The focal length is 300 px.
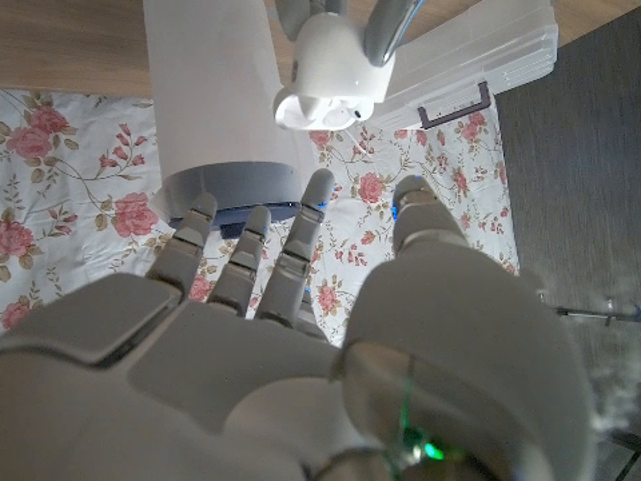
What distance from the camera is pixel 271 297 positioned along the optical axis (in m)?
0.129

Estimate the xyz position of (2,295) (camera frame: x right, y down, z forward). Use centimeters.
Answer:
(-55.5, 8.9, 47.1)

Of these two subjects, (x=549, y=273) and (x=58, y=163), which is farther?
(x=549, y=273)

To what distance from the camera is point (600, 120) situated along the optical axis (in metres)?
1.617

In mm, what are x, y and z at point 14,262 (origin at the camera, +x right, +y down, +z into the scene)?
(-540, 36, 480)

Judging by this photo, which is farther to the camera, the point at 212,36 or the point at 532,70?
the point at 532,70

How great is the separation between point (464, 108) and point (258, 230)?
563mm

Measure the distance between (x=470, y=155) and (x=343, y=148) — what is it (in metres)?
0.508

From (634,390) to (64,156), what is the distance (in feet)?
8.227

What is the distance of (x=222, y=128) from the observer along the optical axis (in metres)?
0.284

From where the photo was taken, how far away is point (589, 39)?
5.260 feet

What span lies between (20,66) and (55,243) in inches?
10.43

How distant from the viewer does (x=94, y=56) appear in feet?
1.417

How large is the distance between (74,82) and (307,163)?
1.391ft

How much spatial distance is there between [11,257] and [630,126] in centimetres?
232.9

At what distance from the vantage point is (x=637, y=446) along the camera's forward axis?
63.86 inches

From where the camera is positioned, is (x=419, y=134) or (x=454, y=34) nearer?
(x=454, y=34)

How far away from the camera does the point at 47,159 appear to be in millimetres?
504

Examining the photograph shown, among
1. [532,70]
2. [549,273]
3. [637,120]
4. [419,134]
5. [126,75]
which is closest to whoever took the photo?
[126,75]

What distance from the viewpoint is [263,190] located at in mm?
292

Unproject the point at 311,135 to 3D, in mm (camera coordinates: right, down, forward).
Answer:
(-25, -251, 778)

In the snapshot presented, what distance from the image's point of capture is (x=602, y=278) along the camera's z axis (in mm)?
1675

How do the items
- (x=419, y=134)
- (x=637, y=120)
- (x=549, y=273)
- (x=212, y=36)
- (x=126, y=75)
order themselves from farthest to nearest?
(x=549, y=273) > (x=637, y=120) > (x=419, y=134) > (x=126, y=75) > (x=212, y=36)
